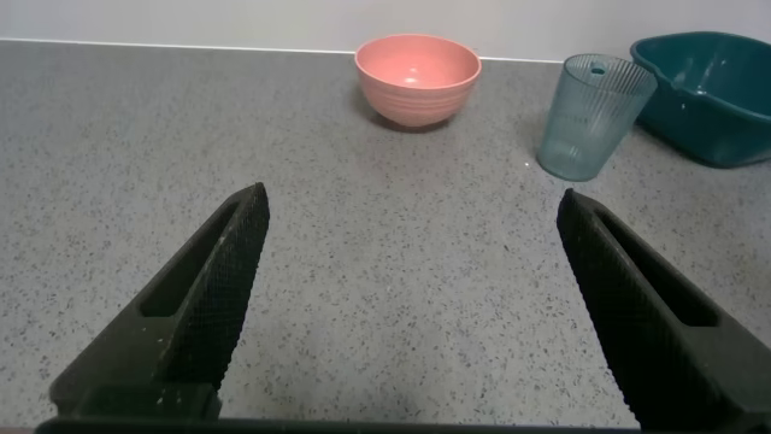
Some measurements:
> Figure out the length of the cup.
about 131 mm
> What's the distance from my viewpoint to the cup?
about 362 mm
